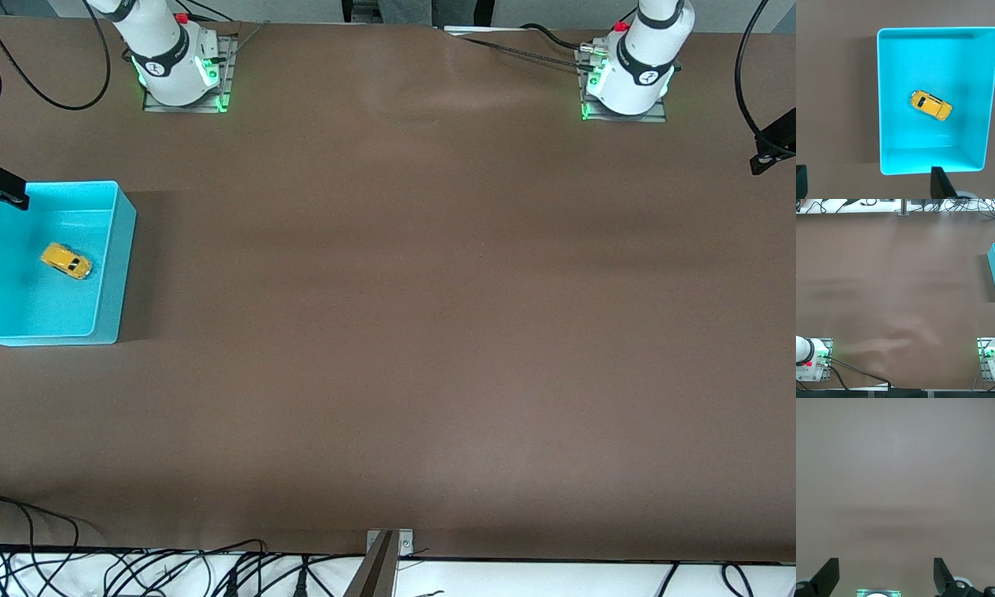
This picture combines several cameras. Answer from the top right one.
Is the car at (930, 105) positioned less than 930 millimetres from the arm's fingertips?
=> Yes.
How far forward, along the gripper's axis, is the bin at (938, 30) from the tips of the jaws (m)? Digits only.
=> 0.277
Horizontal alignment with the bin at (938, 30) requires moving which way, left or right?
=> right
